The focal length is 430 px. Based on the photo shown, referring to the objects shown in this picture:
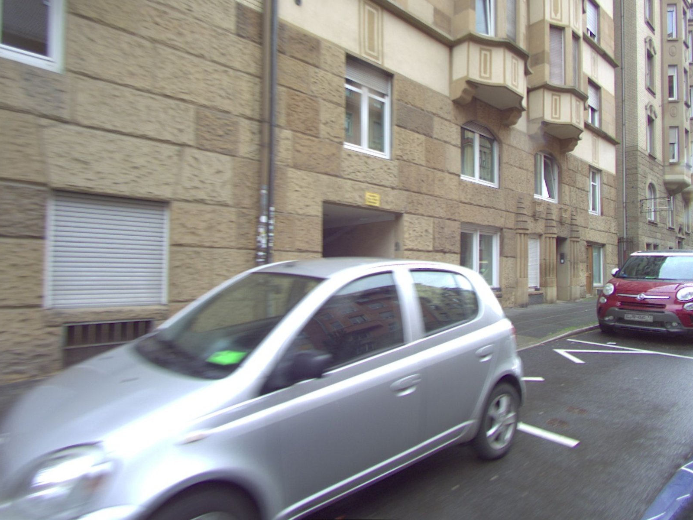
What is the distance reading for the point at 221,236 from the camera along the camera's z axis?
6.48 meters

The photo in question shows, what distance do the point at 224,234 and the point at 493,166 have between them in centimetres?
868

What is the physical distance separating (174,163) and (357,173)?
3.46m

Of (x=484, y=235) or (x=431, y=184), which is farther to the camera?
(x=484, y=235)

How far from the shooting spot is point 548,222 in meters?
13.5

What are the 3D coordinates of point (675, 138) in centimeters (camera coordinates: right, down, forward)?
(1757, -624, 2277)

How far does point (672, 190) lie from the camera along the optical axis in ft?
76.1

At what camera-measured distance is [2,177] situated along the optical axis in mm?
4831

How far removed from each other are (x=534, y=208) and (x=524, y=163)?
1.35m

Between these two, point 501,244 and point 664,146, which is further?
point 664,146

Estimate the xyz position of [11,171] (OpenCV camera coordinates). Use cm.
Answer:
(-380, -97, 489)

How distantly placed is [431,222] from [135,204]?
6.18 m

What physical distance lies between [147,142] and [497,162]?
9338mm

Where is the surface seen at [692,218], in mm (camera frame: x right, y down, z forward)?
(21478, -2461, 26491)

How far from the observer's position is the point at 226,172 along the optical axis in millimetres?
6565

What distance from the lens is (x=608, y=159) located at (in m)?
17.1

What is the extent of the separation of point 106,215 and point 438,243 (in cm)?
676

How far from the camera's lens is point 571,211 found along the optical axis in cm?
1471

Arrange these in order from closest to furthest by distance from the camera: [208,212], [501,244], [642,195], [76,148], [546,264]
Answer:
[76,148] → [208,212] → [501,244] → [546,264] → [642,195]

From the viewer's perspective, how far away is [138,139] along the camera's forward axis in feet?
18.8

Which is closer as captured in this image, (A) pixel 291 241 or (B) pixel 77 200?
(B) pixel 77 200

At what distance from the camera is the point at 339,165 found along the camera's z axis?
26.3 feet

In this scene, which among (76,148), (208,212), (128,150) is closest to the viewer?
(76,148)
